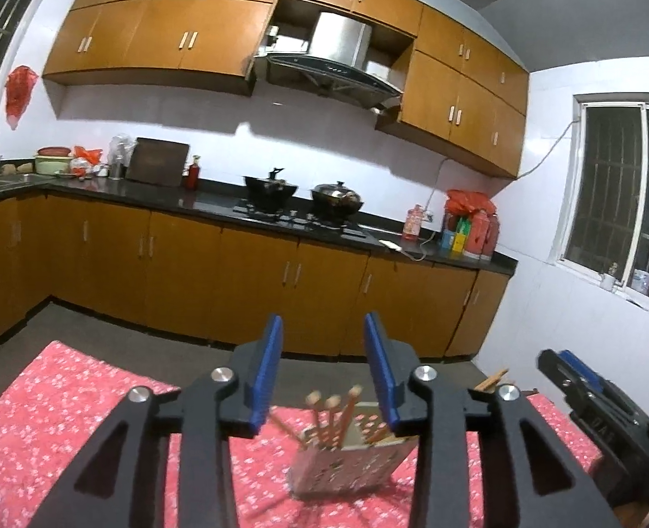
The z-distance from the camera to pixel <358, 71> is 1.25 meters.
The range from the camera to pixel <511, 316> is 1.69 meters.
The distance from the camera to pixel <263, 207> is 1.49 meters.
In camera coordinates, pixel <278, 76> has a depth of 1.41 meters.
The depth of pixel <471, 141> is 1.59 meters.
